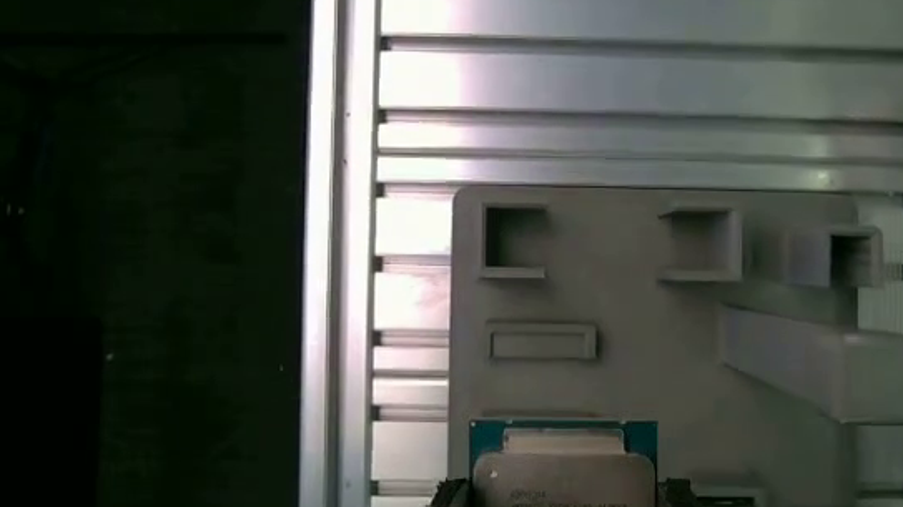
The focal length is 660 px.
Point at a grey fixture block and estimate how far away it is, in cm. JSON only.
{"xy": [855, 374], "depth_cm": 21.0}
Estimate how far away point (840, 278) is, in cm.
33.7
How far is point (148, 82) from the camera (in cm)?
117.6
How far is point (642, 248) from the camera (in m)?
0.349
